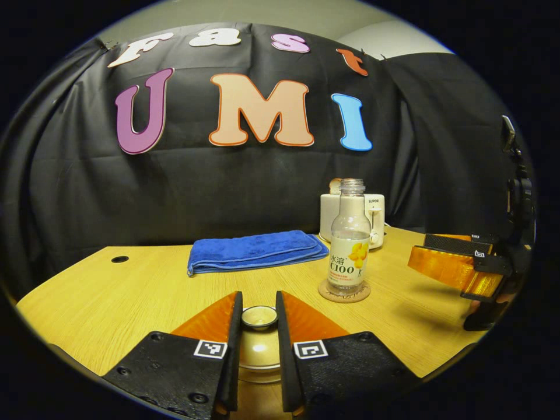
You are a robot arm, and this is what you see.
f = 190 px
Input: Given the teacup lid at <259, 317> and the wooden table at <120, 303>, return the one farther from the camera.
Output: the wooden table
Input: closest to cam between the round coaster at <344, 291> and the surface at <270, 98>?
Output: the round coaster at <344, 291>
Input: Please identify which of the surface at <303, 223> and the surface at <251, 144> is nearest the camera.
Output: the surface at <251, 144>
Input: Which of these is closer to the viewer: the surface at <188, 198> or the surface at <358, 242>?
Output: the surface at <358, 242>
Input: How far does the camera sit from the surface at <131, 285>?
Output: approximately 24.2 cm
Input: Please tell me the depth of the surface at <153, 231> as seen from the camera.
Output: approximately 49.7 cm
